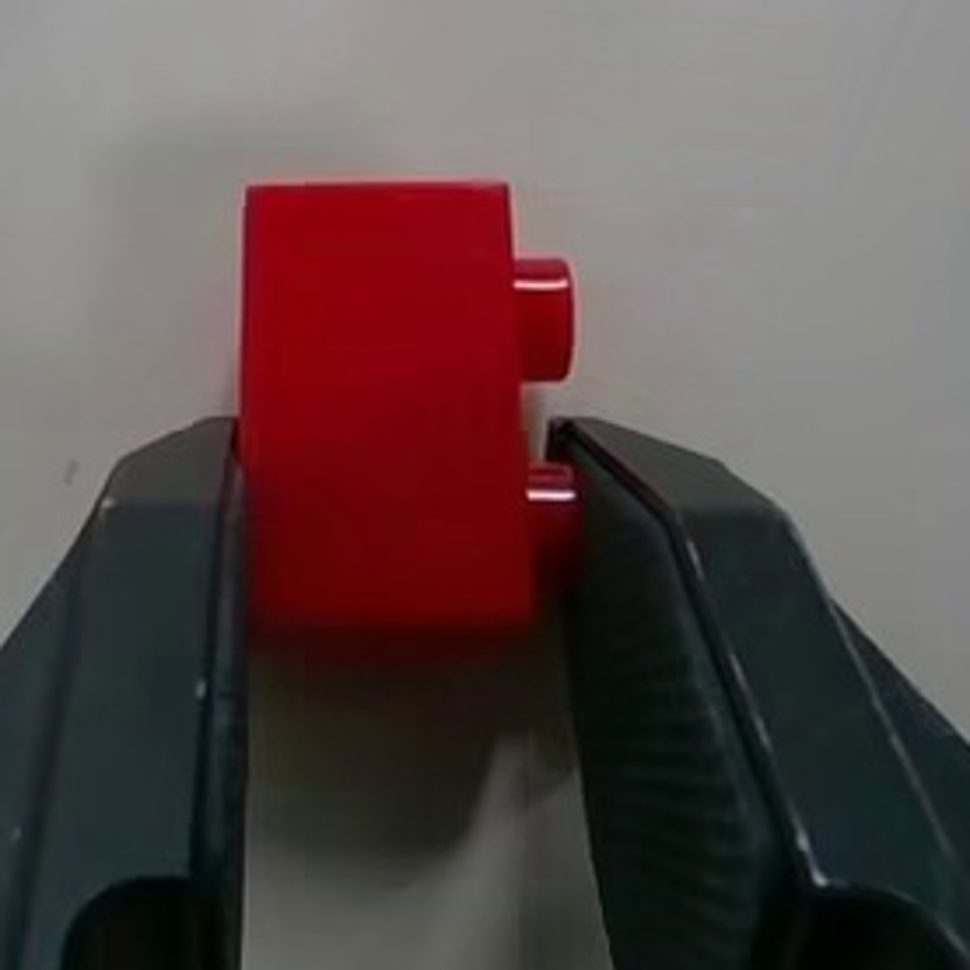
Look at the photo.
[request] Measure longest side of the red block. Measure in cm. Tell me briefly.
[reply] About 3.1 cm.
[request] is the red block over 3 cm wide
Return a boolean.
[reply] false
